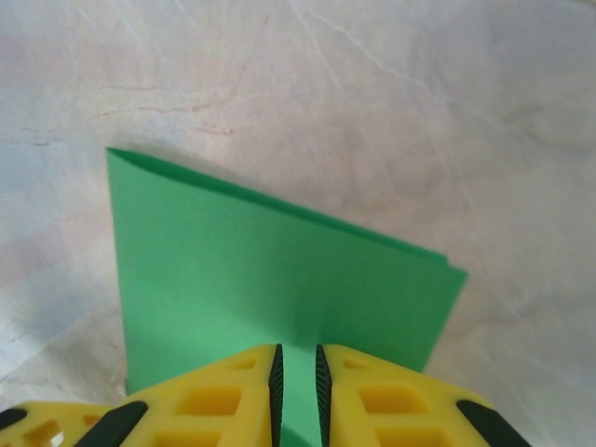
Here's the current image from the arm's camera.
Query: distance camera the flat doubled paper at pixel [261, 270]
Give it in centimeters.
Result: 9.5 cm
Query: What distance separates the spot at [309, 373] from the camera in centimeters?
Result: 10.2 cm
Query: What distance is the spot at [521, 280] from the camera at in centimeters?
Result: 6.9 cm
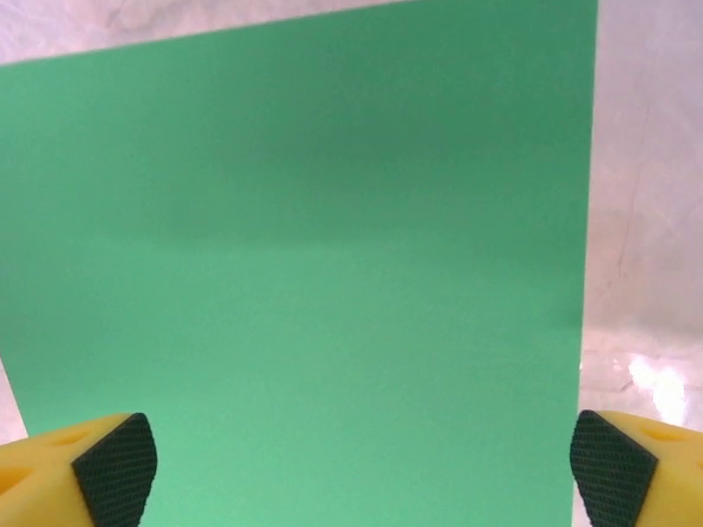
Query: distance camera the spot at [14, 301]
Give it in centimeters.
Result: 15.8 cm
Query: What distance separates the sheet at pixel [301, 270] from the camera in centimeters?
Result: 12.7 cm
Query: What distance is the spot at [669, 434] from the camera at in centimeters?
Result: 7.6 cm
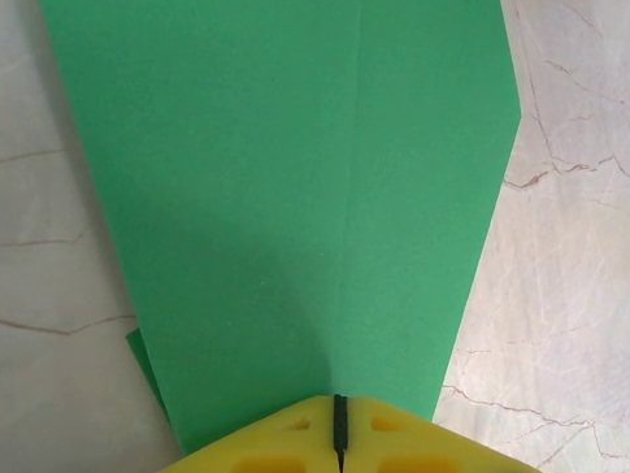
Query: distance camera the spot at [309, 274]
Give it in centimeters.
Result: 8.8 cm
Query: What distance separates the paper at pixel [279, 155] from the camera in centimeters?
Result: 8.3 cm
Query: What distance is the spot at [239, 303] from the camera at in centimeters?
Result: 8.1 cm
